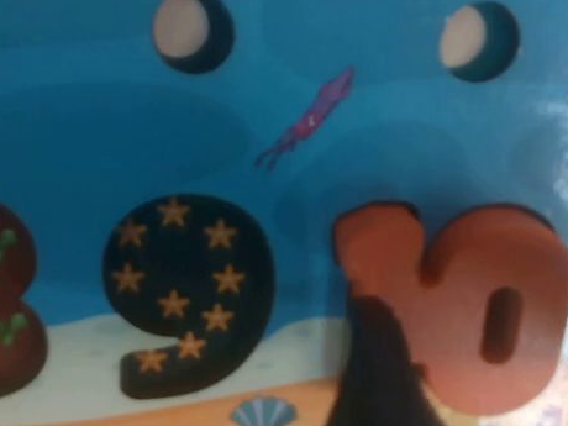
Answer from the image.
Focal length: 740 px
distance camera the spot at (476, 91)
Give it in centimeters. About 12.8cm.
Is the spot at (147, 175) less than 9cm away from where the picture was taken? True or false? False.
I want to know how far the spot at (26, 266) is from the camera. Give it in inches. About 5.1in.
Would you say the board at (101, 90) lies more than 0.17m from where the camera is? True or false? False.
